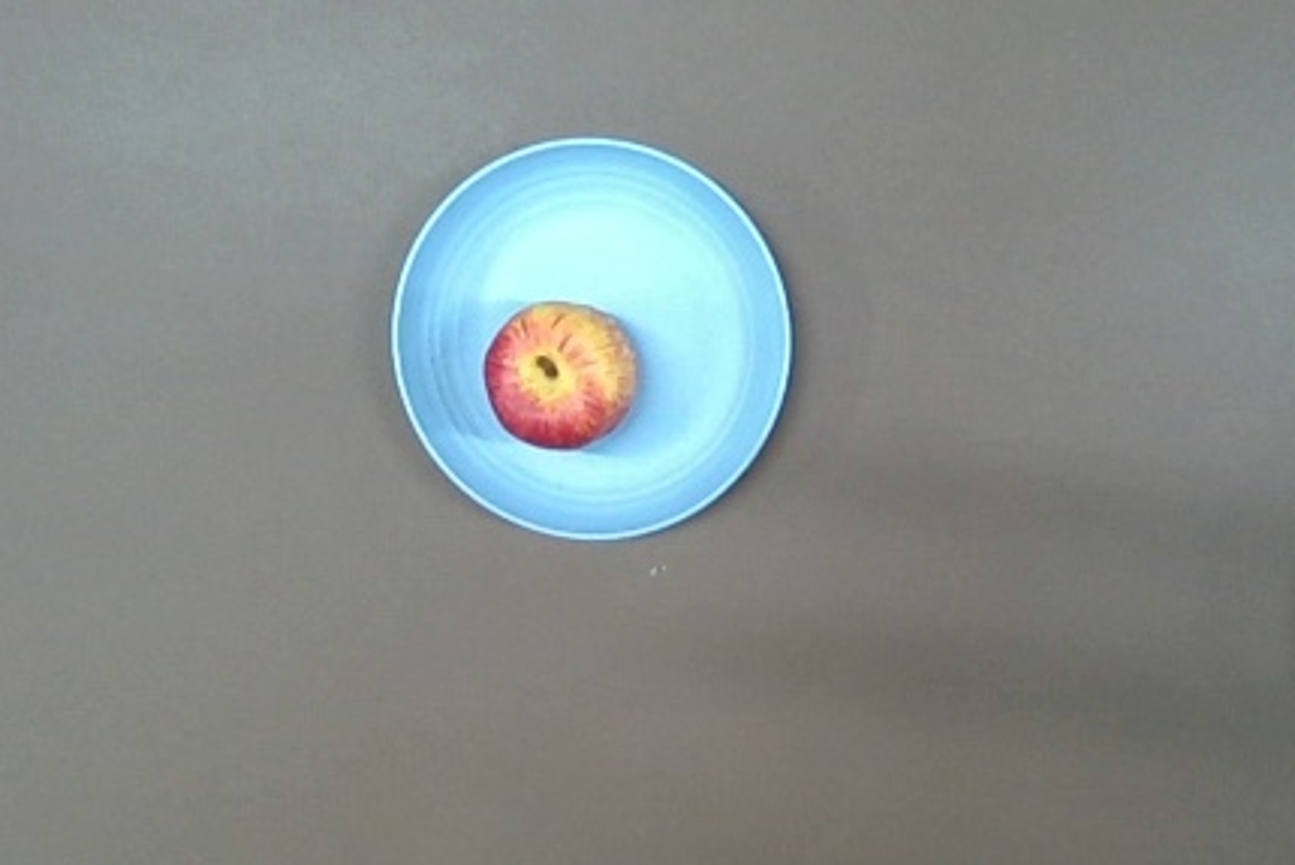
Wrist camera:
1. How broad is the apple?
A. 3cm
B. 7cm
B
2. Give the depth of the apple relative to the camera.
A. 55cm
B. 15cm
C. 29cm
A
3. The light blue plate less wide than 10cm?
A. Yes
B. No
B
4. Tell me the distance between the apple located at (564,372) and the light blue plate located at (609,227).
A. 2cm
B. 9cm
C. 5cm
B
